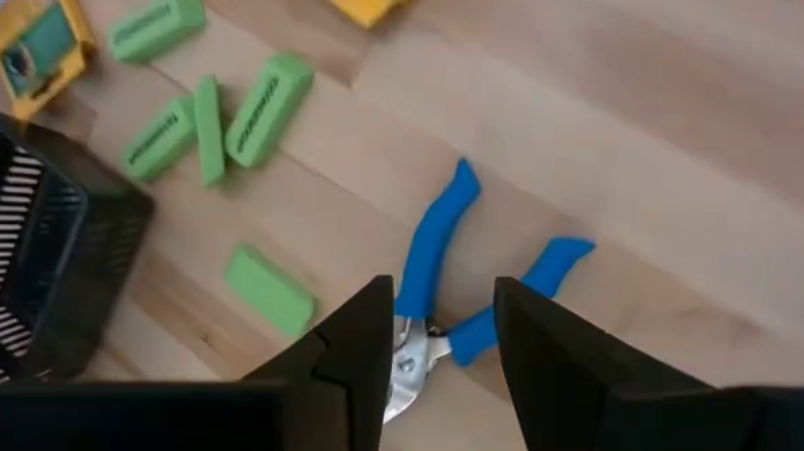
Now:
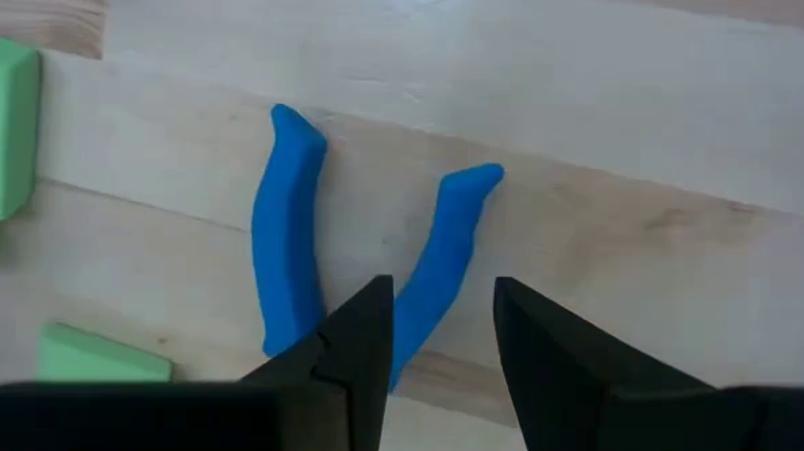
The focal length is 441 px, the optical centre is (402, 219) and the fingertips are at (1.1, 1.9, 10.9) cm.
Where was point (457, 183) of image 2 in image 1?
[560, 244]
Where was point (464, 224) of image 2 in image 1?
[559, 272]
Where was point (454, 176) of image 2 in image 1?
[560, 239]
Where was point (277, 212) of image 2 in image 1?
[437, 223]
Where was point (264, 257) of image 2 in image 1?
[416, 249]
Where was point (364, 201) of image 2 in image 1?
[492, 235]
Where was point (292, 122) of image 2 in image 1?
[468, 171]
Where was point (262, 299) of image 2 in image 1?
[410, 274]
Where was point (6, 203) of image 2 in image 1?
[255, 158]
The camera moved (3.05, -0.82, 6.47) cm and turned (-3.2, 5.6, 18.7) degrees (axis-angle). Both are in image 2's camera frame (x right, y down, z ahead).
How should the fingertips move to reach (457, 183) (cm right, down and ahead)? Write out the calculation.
Match in image 1: (560, 244)
Lens distortion: small
With the camera's turn undone = (560, 244) rotated by (3.2, -5.6, -18.7) degrees = (510, 176)
Shift in x = 510 - 457 = 53 px
Pixels from centre = 510 - 402 = 108 px
Depth = (focal length · move right - pixels from centre · move ahead) / shift = (441 · 3.05 - 108 · 6.47) / 53 = (1345.05 - 698.76) / 53 = 646.29 / 53 = 12.2 cm
Right of the camera = (x - centre x) · depth / focal length = (457 - 402) · 12.2 / 441 = 1.5 cm
Down from the camera = (y - centre y) · depth / focal length = (183 - 219) · 12.2 / 441 = -1.0 cm
From the fingertips = (right, down, depth) - fingertips = (1.5, -1.0, 12.2) - (1.1, 1.9, 10.9) = (0.4, -2.9, 1.3) cm
If I closed now, would that point be between the fingertips? no
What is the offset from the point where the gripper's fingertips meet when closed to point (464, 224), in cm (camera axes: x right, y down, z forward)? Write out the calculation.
Match in image 1: (559, 272)
Lens distortion: small
With the camera's turn undone = (559, 272) rotated by (3.2, -5.6, -18.7) degrees = (517, 202)
Shift in x = 517 - 464 = 53 px
Pixels from centre = 517 - 402 = 115 px
Depth = (focal length · move right - pixels from centre · move ahead) / shift = (441 · 3.05 - 115 · 6.47) / 53 = (1345.05 - 744.05) / 53 = 601 / 53 = 11.3 cm
Right of the camera = (x - centre x) · depth / focal length = (464 - 402) · 11.3 / 441 = 1.6 cm
Down from the camera = (y - centre y) · depth / focal length = (224 - 219) · 11.3 / 441 = 0.1 cm
From the fingertips = (right, down, depth) - fingertips = (1.6, 0.1, 11.3) - (1.1, 1.9, 10.9) = (0.5, -1.8, 0.4) cm
If I closed now, would that point be between the fingertips? maybe
